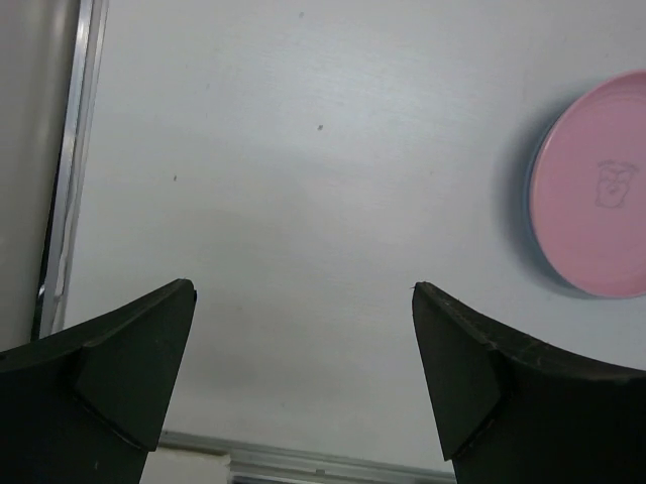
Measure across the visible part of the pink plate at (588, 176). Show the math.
Physical size ≈ 17.7 cm
Edge pixels: (587, 94), (587, 291)
Size in the image = 291 - 94 = 197 px
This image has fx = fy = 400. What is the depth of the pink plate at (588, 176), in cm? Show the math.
Depth = focal length · physical size / size in the image = 400 · 17.7 / 197 = 35.9 cm
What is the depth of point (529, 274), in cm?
38.2
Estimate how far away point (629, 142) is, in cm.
36.8
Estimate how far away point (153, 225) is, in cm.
35.4
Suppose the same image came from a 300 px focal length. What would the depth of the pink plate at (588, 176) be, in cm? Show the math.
Depth = focal length · physical size / size in the image = 300 · 17.7 / 197 = 27.0 cm
